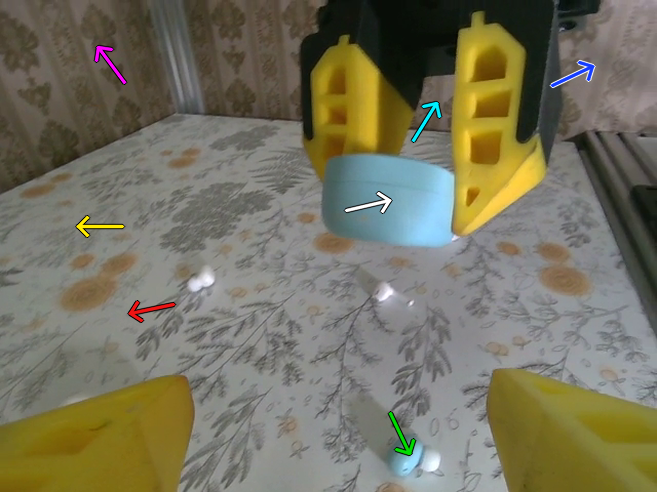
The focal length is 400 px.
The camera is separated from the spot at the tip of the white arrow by eleven centimetres.
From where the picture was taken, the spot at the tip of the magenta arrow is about sixty-three centimetres away.
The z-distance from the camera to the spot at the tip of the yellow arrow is forty-three centimetres.
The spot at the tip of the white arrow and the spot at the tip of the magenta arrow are seventy-one centimetres apart.
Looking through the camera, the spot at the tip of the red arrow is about thirty-two centimetres away.
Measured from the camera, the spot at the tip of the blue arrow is fifty-seven centimetres away.
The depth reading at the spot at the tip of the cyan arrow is sixty-seven centimetres.
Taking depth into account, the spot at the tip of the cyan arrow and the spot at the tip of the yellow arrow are fifty-six centimetres apart.
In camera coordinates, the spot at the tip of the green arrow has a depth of twenty centimetres.
